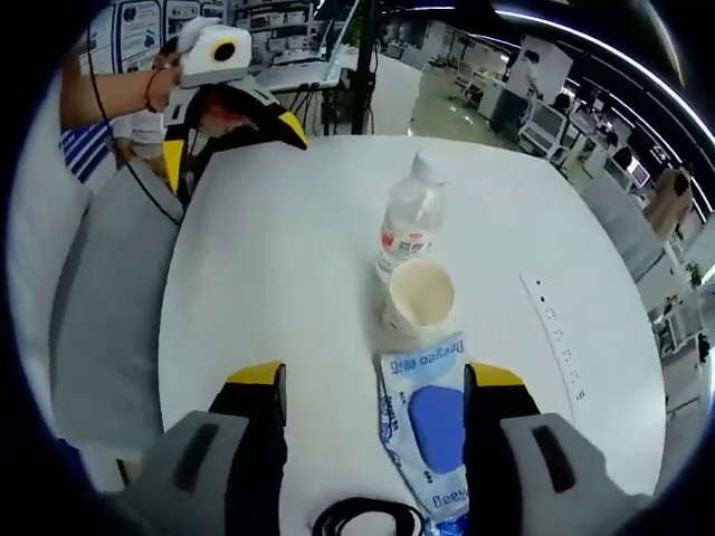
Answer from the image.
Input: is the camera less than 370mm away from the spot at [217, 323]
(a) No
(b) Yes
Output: (b) Yes
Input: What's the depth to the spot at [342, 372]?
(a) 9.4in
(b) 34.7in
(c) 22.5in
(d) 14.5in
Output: (a) 9.4in
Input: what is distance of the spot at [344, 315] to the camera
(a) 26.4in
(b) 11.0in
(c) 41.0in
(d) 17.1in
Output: (b) 11.0in
